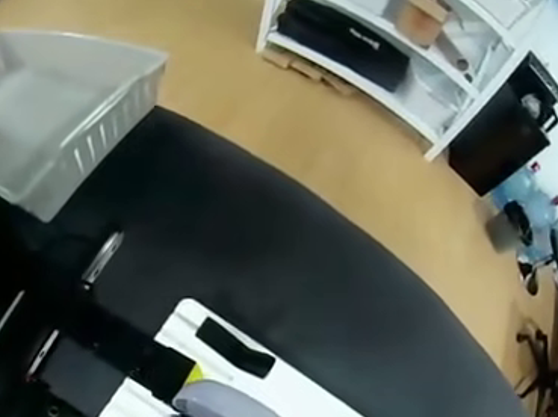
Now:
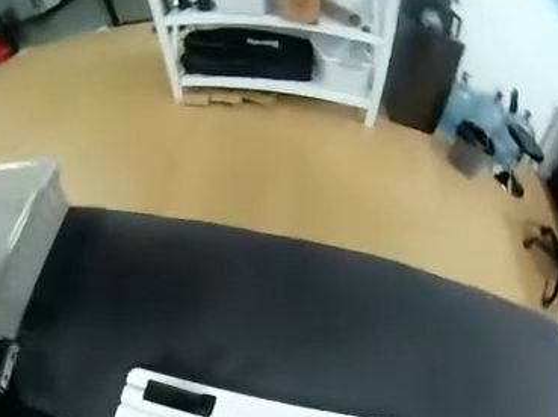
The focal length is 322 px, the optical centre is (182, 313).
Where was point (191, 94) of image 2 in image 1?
[273, 51]
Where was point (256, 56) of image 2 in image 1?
[351, 47]
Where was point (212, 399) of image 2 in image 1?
[269, 360]
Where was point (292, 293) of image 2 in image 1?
[356, 286]
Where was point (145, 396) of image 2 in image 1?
[198, 334]
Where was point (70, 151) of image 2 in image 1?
hidden
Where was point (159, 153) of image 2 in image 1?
[222, 92]
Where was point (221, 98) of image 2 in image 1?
[301, 68]
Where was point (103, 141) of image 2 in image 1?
[170, 60]
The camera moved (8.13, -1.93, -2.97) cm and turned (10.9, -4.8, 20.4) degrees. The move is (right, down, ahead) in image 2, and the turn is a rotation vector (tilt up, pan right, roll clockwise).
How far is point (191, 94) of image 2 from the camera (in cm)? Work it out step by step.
In image 1: (273, 51)
Lens distortion: too large to triangulate
Depth: about 158.2 cm
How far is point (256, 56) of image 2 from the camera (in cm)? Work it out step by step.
In image 1: (351, 47)
Lens distortion: too large to triangulate
Depth: about 128.8 cm
